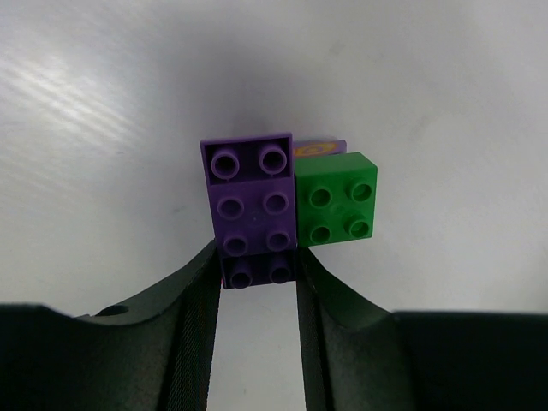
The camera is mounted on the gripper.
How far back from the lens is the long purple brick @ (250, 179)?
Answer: The depth is 12 centimetres.
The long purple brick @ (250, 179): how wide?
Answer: Maybe 3 centimetres.
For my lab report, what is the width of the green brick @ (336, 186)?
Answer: About 3 centimetres, judging by the image.
